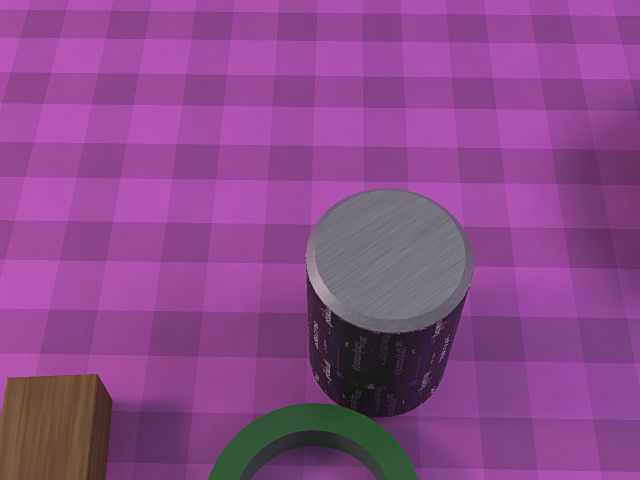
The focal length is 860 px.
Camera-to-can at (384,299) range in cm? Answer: Somewhere near 36.4 cm.
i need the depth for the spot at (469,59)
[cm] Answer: 58.5 cm from the camera.
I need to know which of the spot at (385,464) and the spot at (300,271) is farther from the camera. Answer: The more distant is the spot at (300,271).
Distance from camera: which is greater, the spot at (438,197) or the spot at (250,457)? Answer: Looks like the spot at (438,197).
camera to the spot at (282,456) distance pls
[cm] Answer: About 44.1 cm.
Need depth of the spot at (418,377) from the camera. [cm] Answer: The spot at (418,377) sits about 41.1 cm away.
